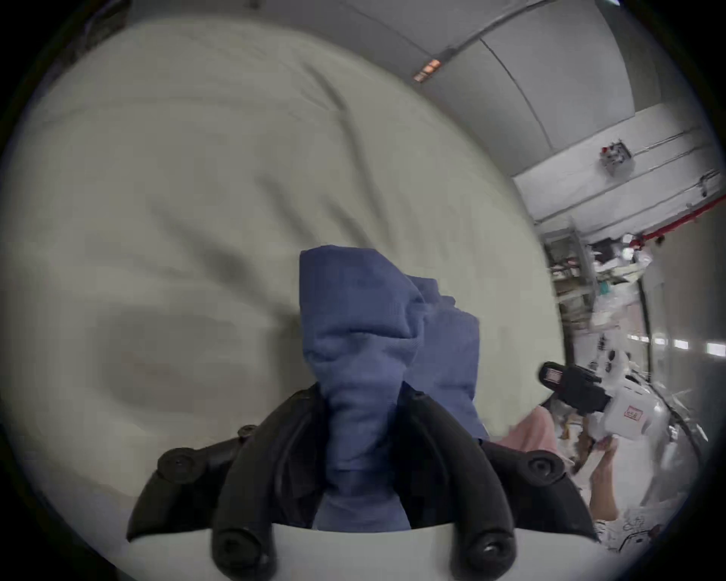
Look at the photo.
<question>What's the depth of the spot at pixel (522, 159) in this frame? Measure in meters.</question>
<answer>about 1.223 meters</answer>
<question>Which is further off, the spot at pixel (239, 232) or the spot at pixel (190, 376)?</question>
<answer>the spot at pixel (239, 232)</answer>
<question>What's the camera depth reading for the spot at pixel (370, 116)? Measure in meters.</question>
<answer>about 0.264 meters</answer>
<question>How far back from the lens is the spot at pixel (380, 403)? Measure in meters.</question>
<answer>about 0.088 meters</answer>
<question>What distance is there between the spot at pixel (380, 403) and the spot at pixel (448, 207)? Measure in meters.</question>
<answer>about 0.315 meters</answer>
